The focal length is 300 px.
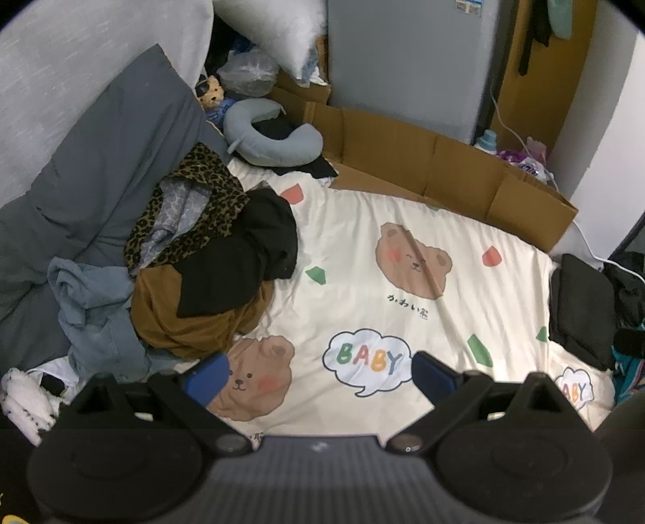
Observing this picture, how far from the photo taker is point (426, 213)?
2.570 ft

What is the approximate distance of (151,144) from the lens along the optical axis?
22.25 inches

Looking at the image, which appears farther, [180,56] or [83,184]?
[180,56]

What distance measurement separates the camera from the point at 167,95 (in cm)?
56.3

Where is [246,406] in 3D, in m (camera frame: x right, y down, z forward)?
(-0.141, 0.241, 0.507)

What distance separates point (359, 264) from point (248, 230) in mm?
264

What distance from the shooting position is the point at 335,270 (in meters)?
0.681

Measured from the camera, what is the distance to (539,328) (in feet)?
1.851

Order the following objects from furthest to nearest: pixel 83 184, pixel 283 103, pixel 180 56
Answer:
pixel 283 103, pixel 180 56, pixel 83 184

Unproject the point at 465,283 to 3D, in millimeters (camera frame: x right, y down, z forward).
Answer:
(340, 15, 656)

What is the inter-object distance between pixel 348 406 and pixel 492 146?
0.777 m

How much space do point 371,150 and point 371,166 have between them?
58 millimetres

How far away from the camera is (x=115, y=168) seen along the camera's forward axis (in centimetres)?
51.3

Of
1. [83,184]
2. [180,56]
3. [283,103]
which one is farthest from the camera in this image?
[283,103]

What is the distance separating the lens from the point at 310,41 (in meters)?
0.638

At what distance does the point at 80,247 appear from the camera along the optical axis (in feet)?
1.602

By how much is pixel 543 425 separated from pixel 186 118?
0.828 meters

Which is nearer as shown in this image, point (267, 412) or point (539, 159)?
point (267, 412)

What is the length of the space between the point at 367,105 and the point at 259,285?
61.1cm

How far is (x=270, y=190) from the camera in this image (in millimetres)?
723

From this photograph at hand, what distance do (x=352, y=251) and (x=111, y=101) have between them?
0.700 metres

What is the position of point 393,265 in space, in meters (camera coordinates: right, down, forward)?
(0.167, -0.027, 0.688)
